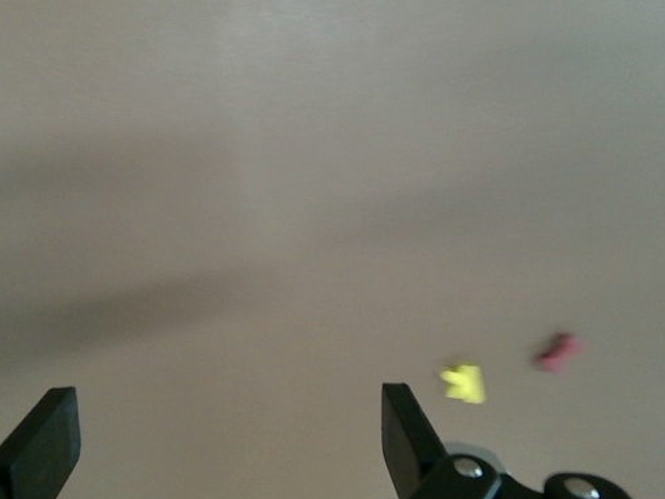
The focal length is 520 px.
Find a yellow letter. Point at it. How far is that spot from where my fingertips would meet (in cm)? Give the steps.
Where the fingertips would meet: at (230, 394), depth ≈ 16.4 cm
Yellow letter: at (460, 383), depth ≈ 38.7 cm
Forward = object depth - fingertip depth = 38.7 - 16.4 = 22.3 cm
Right of the fingertips ≈ 15.9 cm
Down from the fingertips ≈ 7.4 cm
Straight-line distance = sqrt(forward^2 + right^2 + down^2) = sqrt(22.3^2 + 15.9^2 + 7.4^2) = 28.4 cm
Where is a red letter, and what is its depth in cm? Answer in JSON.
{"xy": [556, 352], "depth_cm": 39.8}
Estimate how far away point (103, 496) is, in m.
0.359
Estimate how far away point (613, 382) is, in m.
0.420
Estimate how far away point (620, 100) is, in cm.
36.5
